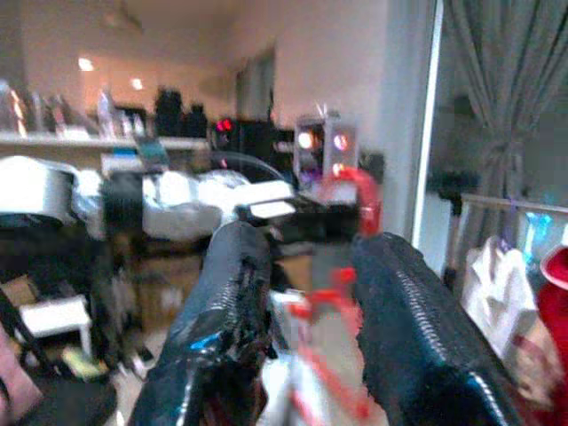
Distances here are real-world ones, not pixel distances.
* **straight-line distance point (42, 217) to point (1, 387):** 717 millimetres.
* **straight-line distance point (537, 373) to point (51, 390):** 1045 millimetres.
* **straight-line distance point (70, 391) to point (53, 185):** 799 millimetres.
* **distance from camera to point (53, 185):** 317 millimetres.
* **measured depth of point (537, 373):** 566 millimetres.
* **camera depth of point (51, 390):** 879 millimetres.
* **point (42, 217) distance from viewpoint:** 311 millimetres.
